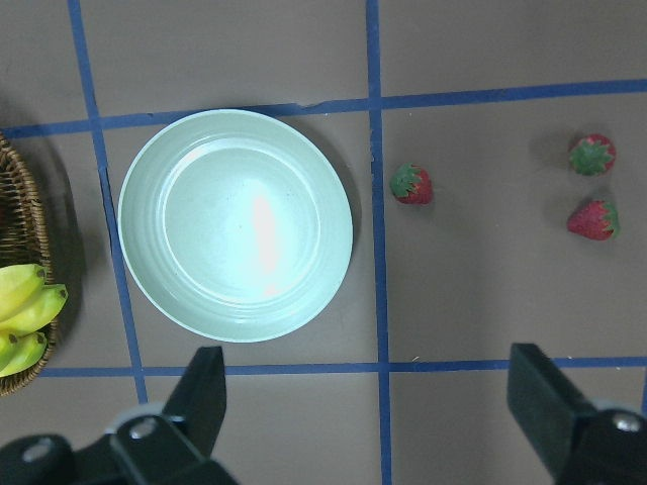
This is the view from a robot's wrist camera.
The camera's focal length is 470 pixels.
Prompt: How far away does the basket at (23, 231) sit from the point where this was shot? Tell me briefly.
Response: From the lens, the basket is about 42.2 centimeters away.

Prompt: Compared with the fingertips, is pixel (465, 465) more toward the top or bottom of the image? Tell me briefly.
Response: Pixel (465, 465) is closer to the bottom edge than the fingertips.

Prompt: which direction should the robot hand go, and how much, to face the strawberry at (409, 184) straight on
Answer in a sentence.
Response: For a straight-on approach to the strawberry at (409, 184), shift the end effector 4.4 centimeters right and 3.9 centimeters up.

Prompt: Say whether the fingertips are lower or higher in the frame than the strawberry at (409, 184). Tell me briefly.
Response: In the frame, the fingertips appear lower than the strawberry at (409, 184).

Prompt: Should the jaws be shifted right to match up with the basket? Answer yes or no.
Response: no

